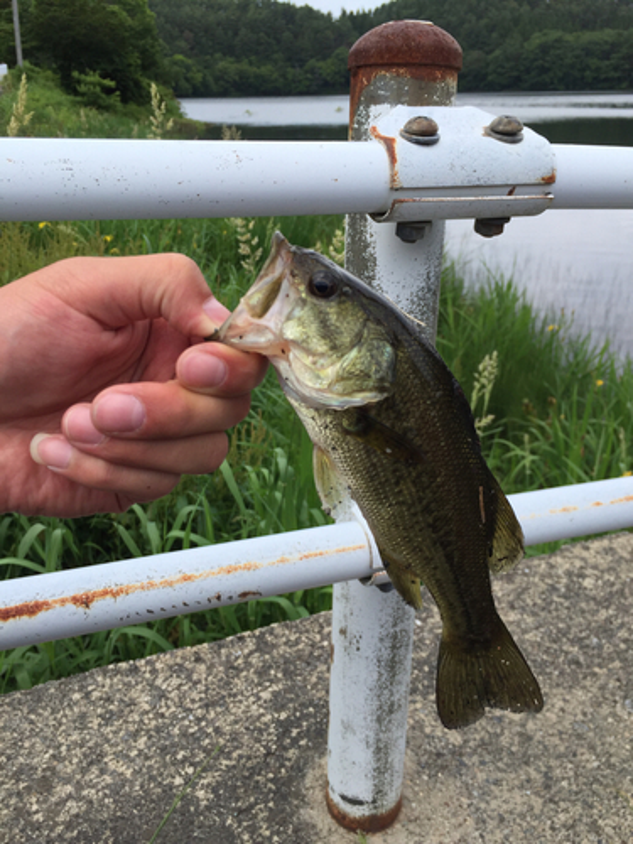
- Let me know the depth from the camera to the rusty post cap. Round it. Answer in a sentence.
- Relative to the camera, the rusty post cap sits at a depth of 34 inches.
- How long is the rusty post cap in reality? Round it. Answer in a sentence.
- Tip to tip, the rusty post cap measures about 3 inches.
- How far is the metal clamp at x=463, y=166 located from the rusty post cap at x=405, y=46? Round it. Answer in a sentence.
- The Euclidean distance from the metal clamp at x=463, y=166 to the rusty post cap at x=405, y=46 measures 7 inches.
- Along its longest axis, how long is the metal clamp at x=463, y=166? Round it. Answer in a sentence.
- The estimated length of the metal clamp at x=463, y=166 is 5 inches.
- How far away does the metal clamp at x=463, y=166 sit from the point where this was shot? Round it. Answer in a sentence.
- The metal clamp at x=463, y=166 lies at roughly 30 inches from the camera.
